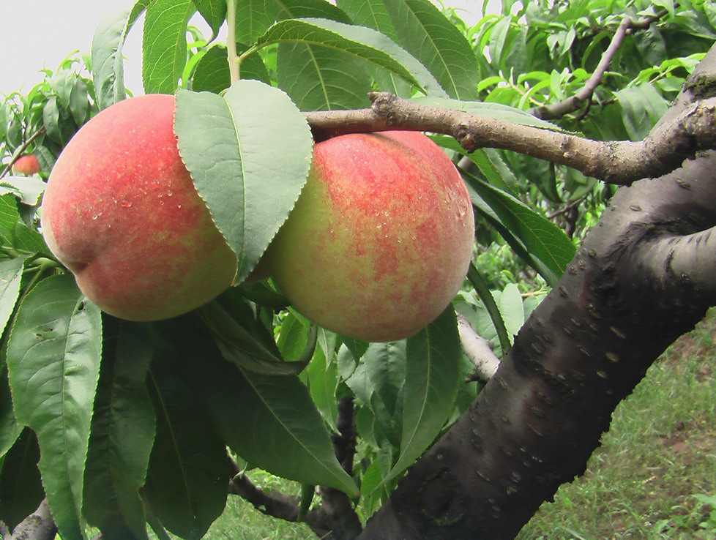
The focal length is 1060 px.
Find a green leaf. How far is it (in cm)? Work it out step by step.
Pixel: (244, 161)
Opposite edges: (231, 86), (253, 268)
Apparent size = √((253 − 231)² + (268 − 86)²) = 183 px
Physical size ≈ 6.5 cm
Depth = focal length × physical size / apparent size = 1060 × 6.5 / 183 = 37.7 cm
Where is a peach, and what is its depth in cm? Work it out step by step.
Pixel: (134, 215)
Opposite edges: (97, 116), (171, 316)
Apparent size = √((171 − 97)² + (316 − 116)²) = 213 px
Physical size ≈ 8.1 cm
Depth = focal length × physical size / apparent size = 1060 × 8.1 / 213 = 40.3 cm
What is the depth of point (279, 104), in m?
0.403
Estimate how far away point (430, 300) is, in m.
0.422
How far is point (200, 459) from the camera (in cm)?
53.1
